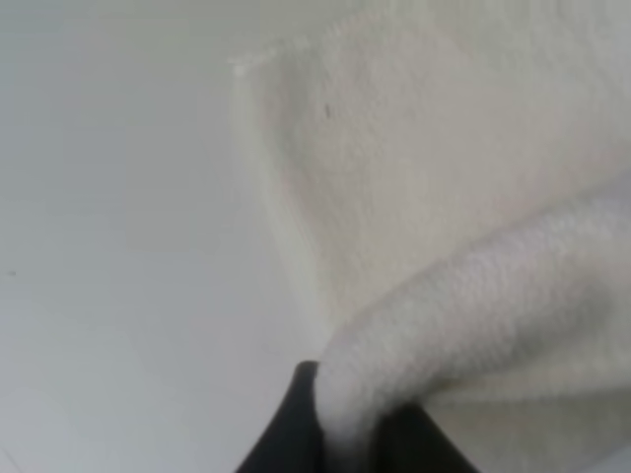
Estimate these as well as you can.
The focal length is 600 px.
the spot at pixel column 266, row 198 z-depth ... 0.228 m
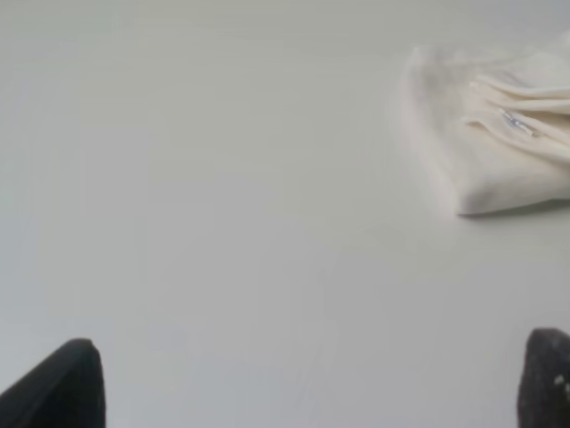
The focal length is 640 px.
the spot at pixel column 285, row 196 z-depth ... 0.461 m
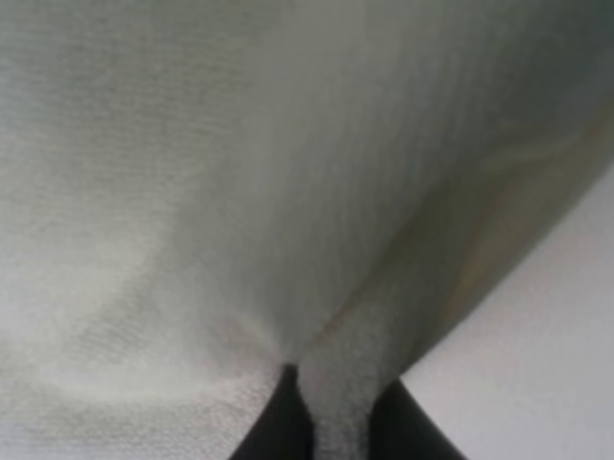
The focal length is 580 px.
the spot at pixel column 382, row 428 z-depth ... 0.090 m
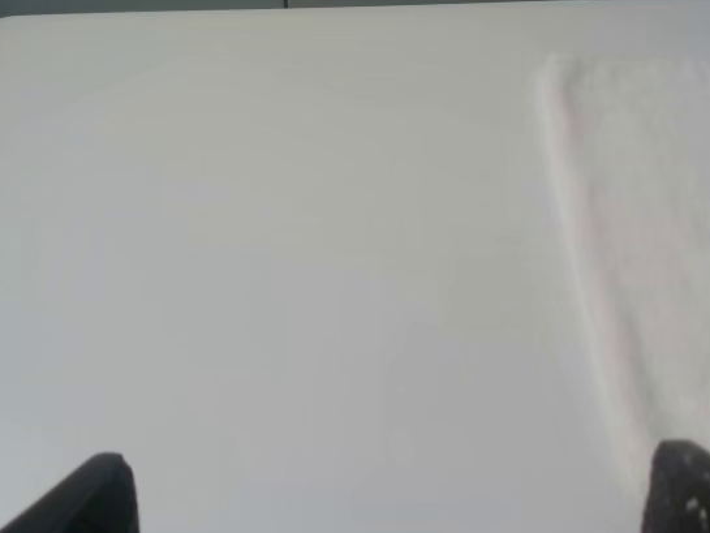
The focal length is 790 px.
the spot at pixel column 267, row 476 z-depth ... 0.376 m
